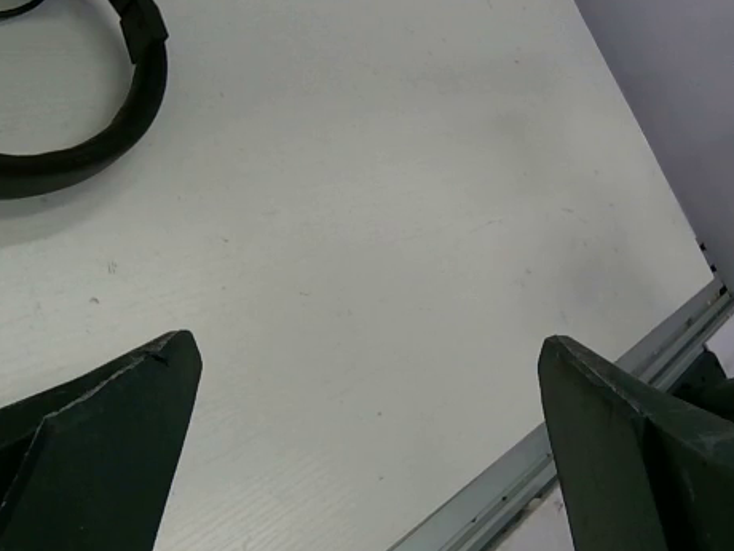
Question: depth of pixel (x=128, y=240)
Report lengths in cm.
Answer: 32.9

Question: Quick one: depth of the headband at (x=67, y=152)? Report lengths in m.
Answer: 0.297

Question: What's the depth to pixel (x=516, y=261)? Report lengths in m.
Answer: 0.512

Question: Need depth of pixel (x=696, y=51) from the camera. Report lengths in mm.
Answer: 736

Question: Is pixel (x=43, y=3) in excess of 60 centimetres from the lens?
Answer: no

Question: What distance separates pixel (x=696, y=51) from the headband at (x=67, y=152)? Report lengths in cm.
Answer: 72.6

